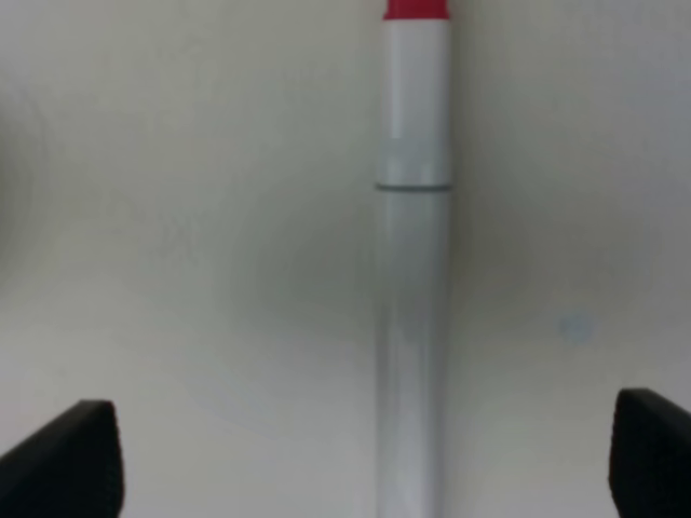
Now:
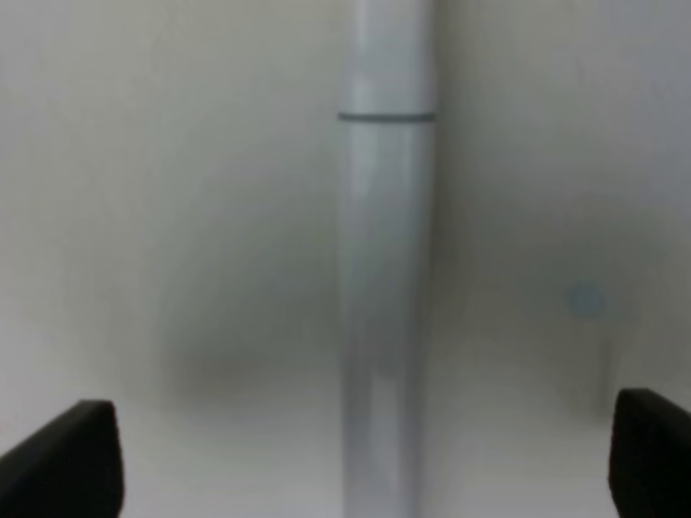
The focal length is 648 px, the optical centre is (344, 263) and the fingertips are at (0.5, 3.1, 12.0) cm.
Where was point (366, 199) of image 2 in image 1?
[397, 249]
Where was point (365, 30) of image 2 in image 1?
[396, 124]
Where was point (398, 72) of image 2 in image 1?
[422, 154]
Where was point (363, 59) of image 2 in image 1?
[394, 145]
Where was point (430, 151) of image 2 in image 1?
[447, 212]
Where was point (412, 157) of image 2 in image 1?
[433, 217]
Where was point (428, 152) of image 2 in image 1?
[445, 213]
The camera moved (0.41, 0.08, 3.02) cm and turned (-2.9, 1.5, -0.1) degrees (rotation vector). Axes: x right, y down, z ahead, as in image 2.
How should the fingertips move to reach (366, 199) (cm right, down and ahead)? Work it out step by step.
Same point in image 1: (397, 249)
Lens distortion: small
Corrected for the turn = (397, 249) rotated by (2.9, -1.5, 0.1) degrees = (380, 216)
Shift in y = 216 - 199 = 17 px
Pixels from centre = 216 - 263 = -47 px
Depth = (focal length * move down - pixels from centre * move ahead) / shift = (648 * 0.08 - (-47) * 3.02) / 17 = (51.84 - (-141.94)) / 17 = 193.78 / 17 = 11.4 cm
Right of the camera = (x - centre x) * depth / focal length = (366 - 344) * 11.4 / 648 = 0.4 cm
Down from the camera = (y - centre y) * depth / focal length = (199 - 263) * 11.4 / 648 = -1.1 cm
From the fingertips = (right, down, depth) - fingertips = (0.4, -1.1, 11.4) - (0.5, 3.1, 12.0) = (-0.1, -4.2, -0.6) cm
If I closed now, would that point be between the fingertips? no
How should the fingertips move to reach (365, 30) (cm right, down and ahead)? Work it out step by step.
Same point in image 1: (396, 124)
Lens distortion: small
Corrected for the turn = (396, 124) rotated by (2.9, -1.5, 0.1) degrees = (380, 90)
Shift in y = 90 - 30 = 60 px
Pixels from centre = 90 - 263 = -173 px
Depth = (focal length * move down - pixels from centre * move ahead) / shift = (648 * 0.08 - (-173) * 3.02) / 60 = (51.84 - (-522.46)) / 60 = 574.3 / 60 = 9.6 cm
Right of the camera = (x - centre x) * depth / focal length = (365 - 344) * 9.6 / 648 = 0.3 cm
Down from the camera = (y - centre y) * depth / focal length = (30 - 263) * 9.6 / 648 = -3.5 cm
From the fingertips = (right, down, depth) - fingertips = (0.3, -3.5, 9.6) - (0.5, 3.1, 12.0) = (-0.2, -6.6, -2.4) cm
If I closed now, would that point be between the fingertips? no
